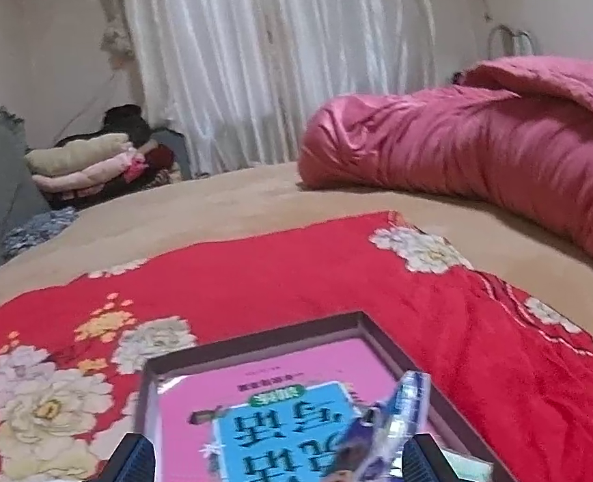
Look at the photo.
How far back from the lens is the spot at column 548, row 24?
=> around 86.5 inches
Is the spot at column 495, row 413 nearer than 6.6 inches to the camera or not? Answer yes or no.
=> no
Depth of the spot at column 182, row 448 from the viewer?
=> around 11.4 inches
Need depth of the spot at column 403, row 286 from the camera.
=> around 20.6 inches
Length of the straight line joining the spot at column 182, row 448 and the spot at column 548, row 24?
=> around 122.2 inches
